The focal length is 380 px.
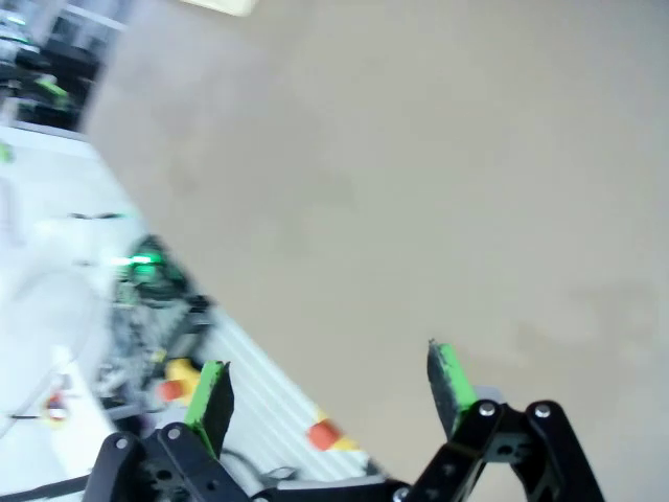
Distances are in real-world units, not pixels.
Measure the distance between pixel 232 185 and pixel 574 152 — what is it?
37.2cm

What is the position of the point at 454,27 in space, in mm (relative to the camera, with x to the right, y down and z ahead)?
(118, -224, 302)

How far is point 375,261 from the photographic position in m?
0.35

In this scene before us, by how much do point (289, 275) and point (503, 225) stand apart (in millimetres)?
225

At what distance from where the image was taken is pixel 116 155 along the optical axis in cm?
59.2

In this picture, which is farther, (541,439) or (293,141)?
(293,141)

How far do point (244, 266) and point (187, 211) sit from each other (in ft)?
0.42

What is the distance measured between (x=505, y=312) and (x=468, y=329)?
3.6 centimetres

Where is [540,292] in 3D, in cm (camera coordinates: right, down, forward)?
(17.3, 2.7, 27.7)

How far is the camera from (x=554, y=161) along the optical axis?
10.56 inches

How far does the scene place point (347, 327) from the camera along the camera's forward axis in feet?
1.21

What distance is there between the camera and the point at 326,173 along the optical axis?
37.7cm

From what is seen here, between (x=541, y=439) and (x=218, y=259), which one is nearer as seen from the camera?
(x=541, y=439)

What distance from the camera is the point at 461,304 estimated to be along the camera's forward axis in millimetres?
313

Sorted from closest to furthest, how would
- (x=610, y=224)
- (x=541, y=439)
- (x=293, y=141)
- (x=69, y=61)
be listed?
(x=541, y=439) < (x=610, y=224) < (x=293, y=141) < (x=69, y=61)

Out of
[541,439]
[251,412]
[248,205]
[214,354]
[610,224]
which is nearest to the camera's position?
[541,439]

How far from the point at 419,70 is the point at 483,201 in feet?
0.46

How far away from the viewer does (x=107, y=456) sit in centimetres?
8.9

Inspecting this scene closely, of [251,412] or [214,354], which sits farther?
[214,354]

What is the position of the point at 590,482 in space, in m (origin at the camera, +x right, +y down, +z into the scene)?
(0.069, 0.059, 0.070)

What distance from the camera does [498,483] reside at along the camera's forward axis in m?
0.29

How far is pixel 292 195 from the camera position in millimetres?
399

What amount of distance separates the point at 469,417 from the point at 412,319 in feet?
0.77
